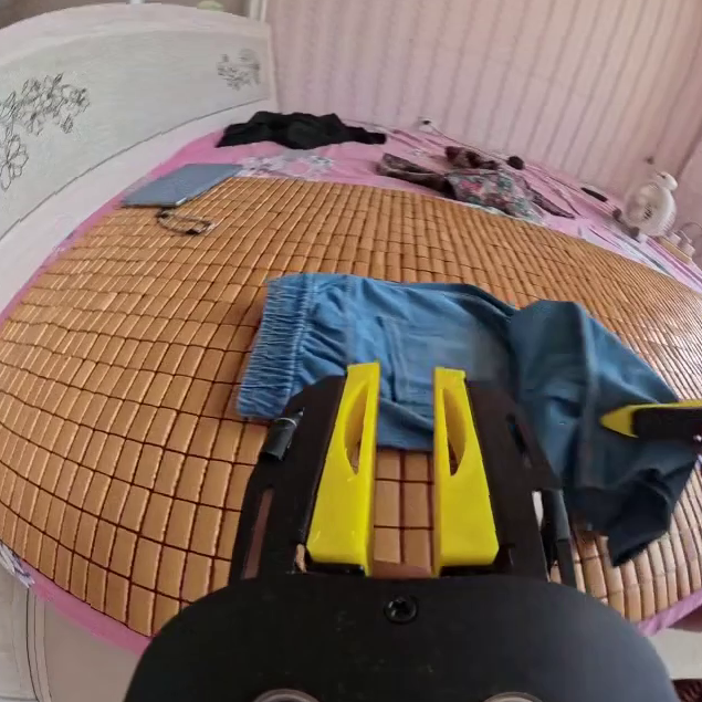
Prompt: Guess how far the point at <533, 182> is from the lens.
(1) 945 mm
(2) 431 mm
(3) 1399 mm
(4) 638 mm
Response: (1) 945 mm

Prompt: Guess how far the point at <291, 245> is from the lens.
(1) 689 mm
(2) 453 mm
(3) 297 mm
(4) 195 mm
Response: (2) 453 mm

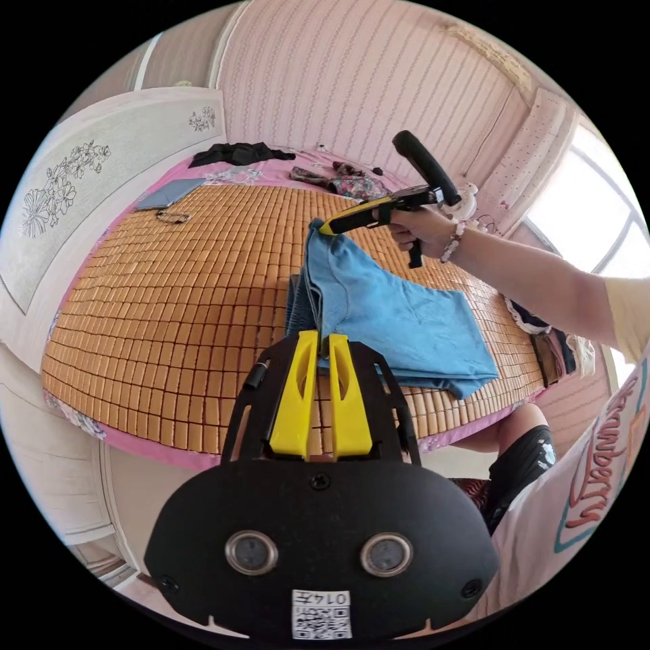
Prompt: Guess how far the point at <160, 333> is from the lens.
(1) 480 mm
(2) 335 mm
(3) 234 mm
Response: (3) 234 mm

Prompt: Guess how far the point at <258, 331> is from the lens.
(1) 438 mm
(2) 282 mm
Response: (2) 282 mm

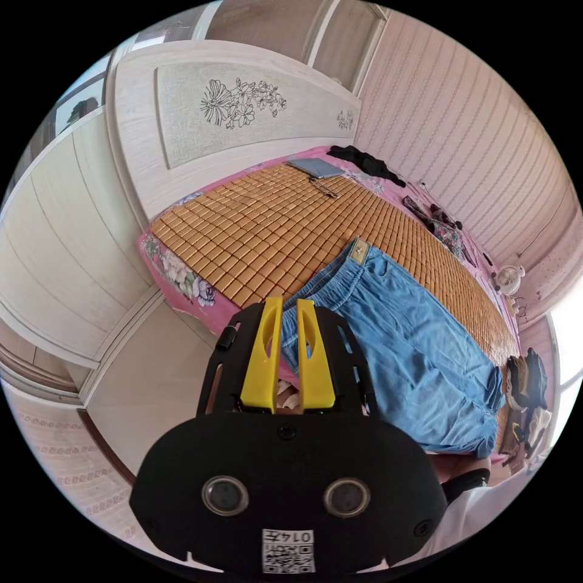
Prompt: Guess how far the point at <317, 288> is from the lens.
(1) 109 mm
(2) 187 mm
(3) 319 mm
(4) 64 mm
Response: (3) 319 mm

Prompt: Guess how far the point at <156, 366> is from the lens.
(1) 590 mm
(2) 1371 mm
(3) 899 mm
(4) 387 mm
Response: (1) 590 mm

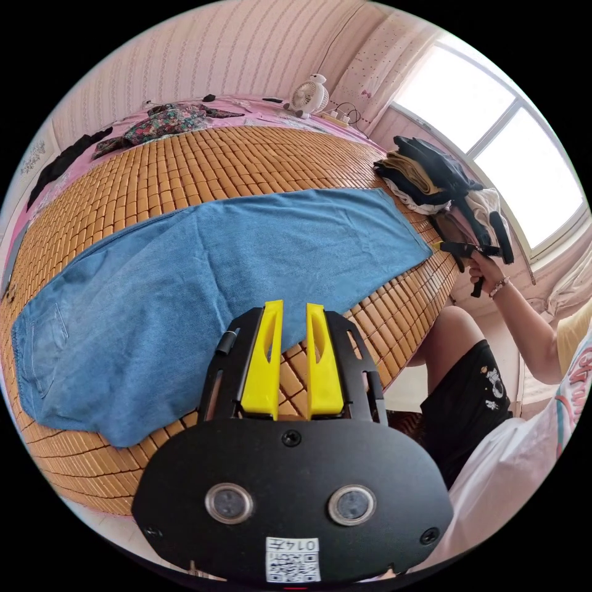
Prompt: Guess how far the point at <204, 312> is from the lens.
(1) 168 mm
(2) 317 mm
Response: (1) 168 mm

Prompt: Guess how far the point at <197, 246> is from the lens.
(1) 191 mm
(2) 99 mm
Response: (1) 191 mm

